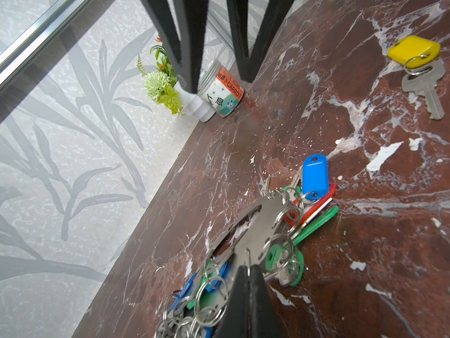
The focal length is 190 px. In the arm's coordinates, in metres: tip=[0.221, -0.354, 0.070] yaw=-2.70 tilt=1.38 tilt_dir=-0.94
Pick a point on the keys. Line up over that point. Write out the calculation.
Keys: at (419, 69)
Spot straight below the gripper: (312, 305)
Gap right in the picture ≈ 0.137 m
Gap up in the picture ≈ 0.124 m
Picture right, in the arm's axes = (cos(yaw), sin(yaw)) = (cos(-2.70), sin(-2.70)) = (-0.904, -0.427)
Picture up, in the arm's axes = (-sin(yaw), cos(yaw)) = (0.427, -0.904)
Move = gap right × picture right + gap up × picture up = 0.137 × (-0.904, -0.427) + 0.124 × (0.427, -0.904) = (-0.071, -0.171) m
Target = tip + move = (0.221, -0.354) + (-0.071, -0.171) = (0.150, -0.525) m
Length of the move = √((-0.071)² + (-0.171)²) = 0.185 m
Lined up to begin with (within 0.02 m)? 0.185 ≥ 0.02, so no
